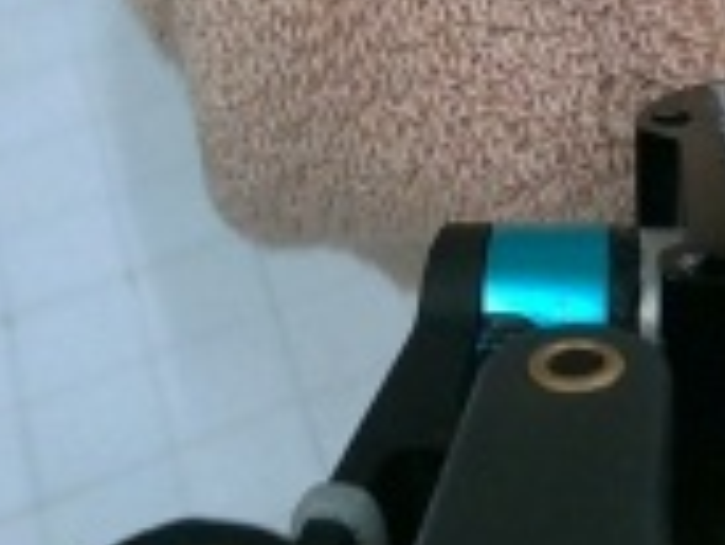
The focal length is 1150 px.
I want to know how far the spot at (50, 309) is from the camera. Measure in cm. Answer in JSON.
Answer: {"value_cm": 24.8}
Of the spot at (574, 325) and the spot at (463, 124), which lies nearer to the camera? Answer in JSON.
Answer: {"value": "spot at (574, 325)"}
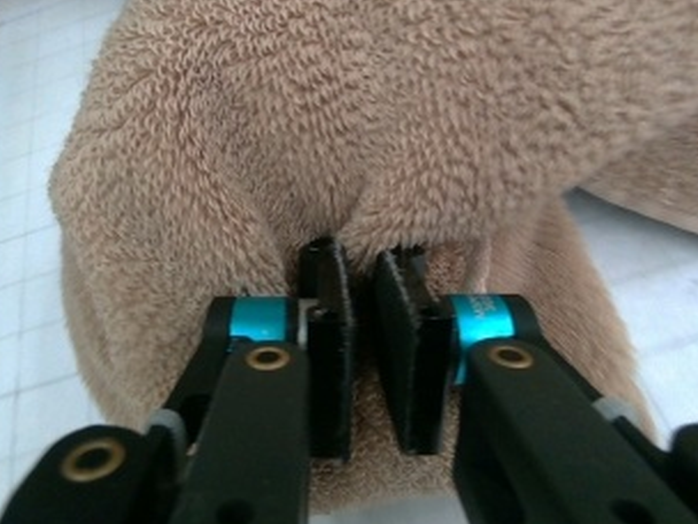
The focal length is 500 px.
I want to know how far the spot at (595, 40) is from the camera. Measure in cm. Answer in JSON.
Answer: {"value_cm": 11.3}
Of the spot at (414, 221) and the spot at (17, 150), which lies nearer to the camera? Answer in JSON.
Answer: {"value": "spot at (414, 221)"}
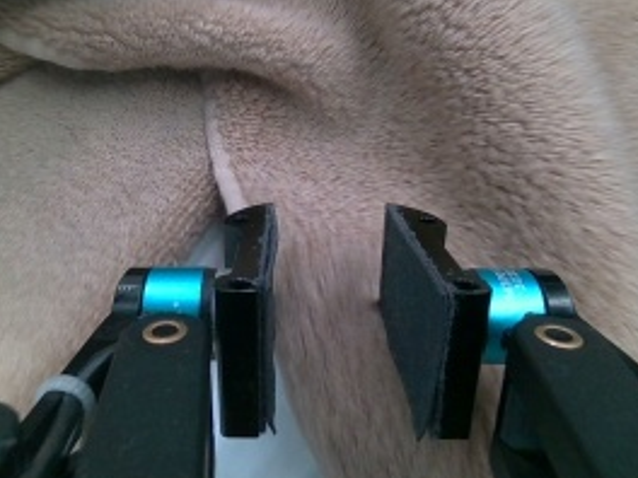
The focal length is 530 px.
I want to know how far the spot at (380, 409) is from the camera. Measure in cm. Answer in JSON.
Answer: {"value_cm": 10.7}
Of the spot at (262, 459) and the spot at (165, 129), which lies nearer to the camera? Answer in JSON.
Answer: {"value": "spot at (262, 459)"}
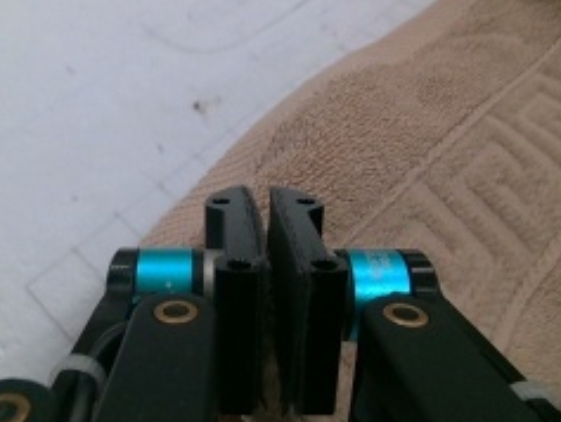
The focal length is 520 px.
I want to know how far the spot at (311, 349) is from the camera. Measure in cm. Answer in JSON.
Answer: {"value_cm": 8.5}
Of the spot at (140, 13) and the spot at (22, 280), which lies nearer to the camera? Answer in JSON.
Answer: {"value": "spot at (22, 280)"}
